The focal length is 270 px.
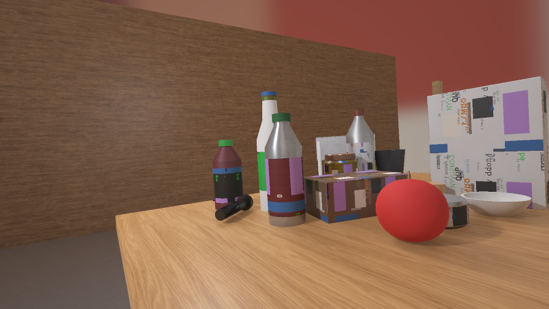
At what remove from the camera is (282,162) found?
40.6 centimetres

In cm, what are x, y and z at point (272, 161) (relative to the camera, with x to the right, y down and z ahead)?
(-0.2, 1.1, 41.2)

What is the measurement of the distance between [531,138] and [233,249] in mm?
481

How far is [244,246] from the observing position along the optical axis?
0.335m

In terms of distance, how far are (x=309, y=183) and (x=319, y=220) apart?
0.067 metres

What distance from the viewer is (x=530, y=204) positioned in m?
0.427

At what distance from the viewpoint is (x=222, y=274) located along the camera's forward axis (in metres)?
0.262

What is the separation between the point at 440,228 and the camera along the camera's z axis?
0.291 m

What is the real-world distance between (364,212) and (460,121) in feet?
0.837

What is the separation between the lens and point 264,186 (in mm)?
515

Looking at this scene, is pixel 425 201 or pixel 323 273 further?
pixel 425 201

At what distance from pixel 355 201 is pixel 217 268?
0.242m

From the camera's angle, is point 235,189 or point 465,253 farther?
point 235,189

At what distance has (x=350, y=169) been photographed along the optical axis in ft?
2.018

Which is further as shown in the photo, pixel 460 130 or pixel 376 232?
pixel 460 130

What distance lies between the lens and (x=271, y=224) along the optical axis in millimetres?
422

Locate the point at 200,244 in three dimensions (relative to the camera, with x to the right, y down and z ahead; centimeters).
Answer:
(-9.6, 11.8, 35.1)
